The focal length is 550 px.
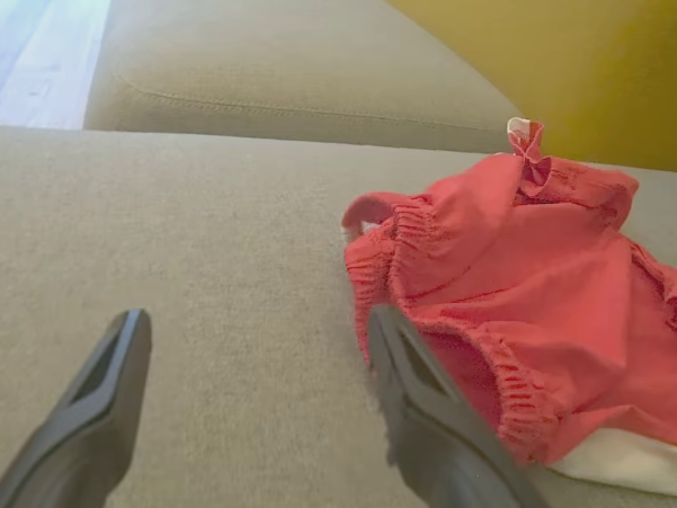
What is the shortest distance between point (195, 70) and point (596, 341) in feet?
1.69

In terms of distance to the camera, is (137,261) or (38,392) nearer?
(38,392)

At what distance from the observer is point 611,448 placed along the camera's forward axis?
24.6 centimetres

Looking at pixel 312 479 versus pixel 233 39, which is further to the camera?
pixel 233 39

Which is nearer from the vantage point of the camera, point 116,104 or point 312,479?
point 312,479

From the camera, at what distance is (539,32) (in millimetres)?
765

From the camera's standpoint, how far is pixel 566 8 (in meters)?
0.73

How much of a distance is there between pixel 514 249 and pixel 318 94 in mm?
426

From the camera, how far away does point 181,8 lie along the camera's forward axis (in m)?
0.76

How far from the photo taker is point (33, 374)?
0.21 m

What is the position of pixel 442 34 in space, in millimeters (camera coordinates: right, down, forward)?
(174, -375, 964)

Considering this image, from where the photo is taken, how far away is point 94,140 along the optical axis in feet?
1.23

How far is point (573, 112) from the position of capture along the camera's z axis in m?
0.73

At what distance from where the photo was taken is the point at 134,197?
0.32m

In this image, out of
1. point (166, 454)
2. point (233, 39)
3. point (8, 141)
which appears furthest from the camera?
point (233, 39)

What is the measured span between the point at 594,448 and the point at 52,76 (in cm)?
139.0

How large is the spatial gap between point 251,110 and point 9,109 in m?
0.77

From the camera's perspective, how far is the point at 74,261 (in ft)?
0.87

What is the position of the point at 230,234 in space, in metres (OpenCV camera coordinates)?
(-0.062, -0.011, 0.311)

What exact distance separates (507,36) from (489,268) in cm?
64.1

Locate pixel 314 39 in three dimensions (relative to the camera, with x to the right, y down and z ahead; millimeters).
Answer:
(-33, -297, 759)

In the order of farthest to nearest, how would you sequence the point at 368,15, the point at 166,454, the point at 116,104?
the point at 368,15
the point at 116,104
the point at 166,454

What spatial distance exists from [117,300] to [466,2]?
84.2 centimetres
